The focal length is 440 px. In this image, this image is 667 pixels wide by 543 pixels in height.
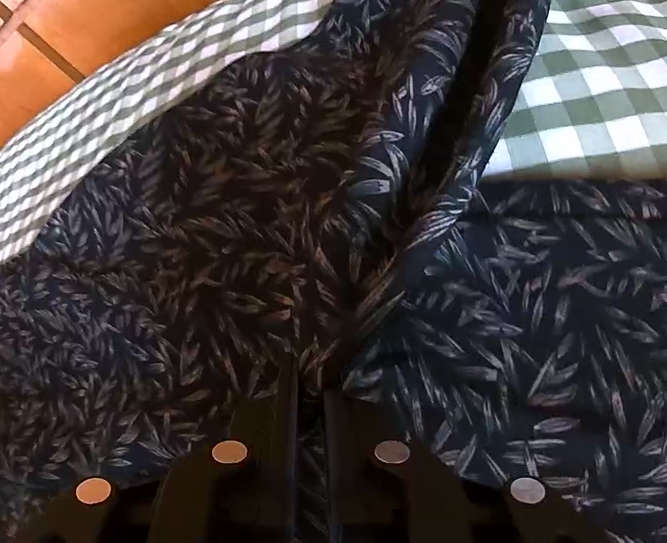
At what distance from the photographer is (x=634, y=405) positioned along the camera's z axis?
0.328ft

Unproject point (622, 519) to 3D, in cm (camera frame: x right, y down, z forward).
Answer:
(7.9, 6.7, 8.5)

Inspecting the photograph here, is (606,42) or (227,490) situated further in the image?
(606,42)

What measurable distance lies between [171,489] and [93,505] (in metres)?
0.015

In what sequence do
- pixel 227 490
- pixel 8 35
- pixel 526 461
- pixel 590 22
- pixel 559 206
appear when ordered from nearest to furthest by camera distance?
1. pixel 227 490
2. pixel 526 461
3. pixel 559 206
4. pixel 590 22
5. pixel 8 35

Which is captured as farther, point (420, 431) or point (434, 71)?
point (434, 71)

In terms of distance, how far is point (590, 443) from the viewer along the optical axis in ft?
0.333

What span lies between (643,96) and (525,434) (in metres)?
0.141

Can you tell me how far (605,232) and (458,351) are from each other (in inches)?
2.50

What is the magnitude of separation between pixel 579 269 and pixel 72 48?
23.78 inches

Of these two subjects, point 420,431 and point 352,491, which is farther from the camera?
point 420,431

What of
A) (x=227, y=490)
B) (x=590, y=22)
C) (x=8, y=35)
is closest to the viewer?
(x=227, y=490)

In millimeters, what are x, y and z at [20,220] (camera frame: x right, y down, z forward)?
(-322, -51, 364)

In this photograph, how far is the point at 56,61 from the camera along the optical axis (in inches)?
18.15

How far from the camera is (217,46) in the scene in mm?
299

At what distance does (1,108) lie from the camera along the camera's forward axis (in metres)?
0.530

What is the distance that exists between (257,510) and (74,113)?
483 millimetres

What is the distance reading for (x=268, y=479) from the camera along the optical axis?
0.075 metres

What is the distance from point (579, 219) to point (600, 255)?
0.048 feet

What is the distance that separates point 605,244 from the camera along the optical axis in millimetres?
122

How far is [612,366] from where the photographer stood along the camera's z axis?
0.356ft

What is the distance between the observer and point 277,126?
22.0 cm

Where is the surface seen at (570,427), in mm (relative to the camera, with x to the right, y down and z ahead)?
(68, 45, 107)
